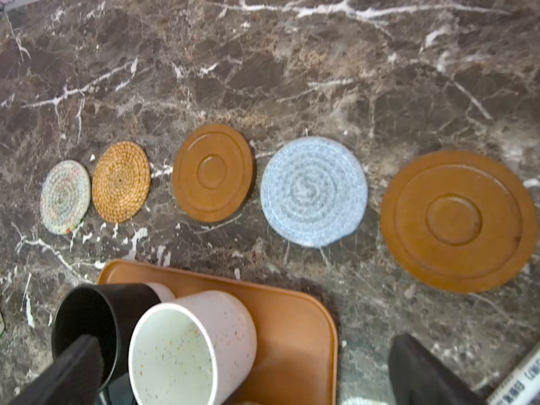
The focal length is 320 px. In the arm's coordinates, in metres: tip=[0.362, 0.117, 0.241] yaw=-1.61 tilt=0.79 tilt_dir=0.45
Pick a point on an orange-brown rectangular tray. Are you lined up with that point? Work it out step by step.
Orange-brown rectangular tray: at (290, 383)
Where the gripper would land, going straight down: (349, 281)
Offset right in the image ≈ -0.060 m
Offset up in the image ≈ -0.089 m
Image right, in the arm's axes = (cos(yaw), sin(yaw)) = (cos(-1.61), sin(-1.61)) = (-0.039, -0.999)
Image up, in the arm's axes = (-sin(yaw), cos(yaw)) = (0.999, -0.039)
Move = offset right × image right + offset up × image up = -0.060 × (-0.039, -0.999) + (-0.089) × (0.999, -0.039) = (-0.087, 0.063) m
New position = tip + move = (0.362, 0.117) + (-0.087, 0.063) = (0.275, 0.180) m
Distance to move = √((-0.087)² + 0.063²) = 0.107 m
Lined up (within 0.02 m)? 0.107 ≥ 0.02, so no
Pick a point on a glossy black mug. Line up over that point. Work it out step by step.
Glossy black mug: at (92, 308)
Where the gripper would land, going straight down: (349, 281)
Offset right in the image ≈ -0.255 m
Offset up in the image ≈ -0.031 m
Image right, in the arm's axes = (cos(yaw), sin(yaw)) = (cos(-1.61), sin(-1.61)) = (-0.039, -0.999)
Image up, in the arm's axes = (-sin(yaw), cos(yaw)) = (0.999, -0.039)
Move = offset right × image right + offset up × image up = -0.255 × (-0.039, -0.999) + (-0.031) × (0.999, -0.039) = (-0.021, 0.256) m
New position = tip + move = (0.362, 0.117) + (-0.021, 0.256) = (0.341, 0.373) m
Distance to move = √((-0.021)² + 0.256²) = 0.257 m
Lined up already (within 0.02 m)? 0.257 ≥ 0.02, so no
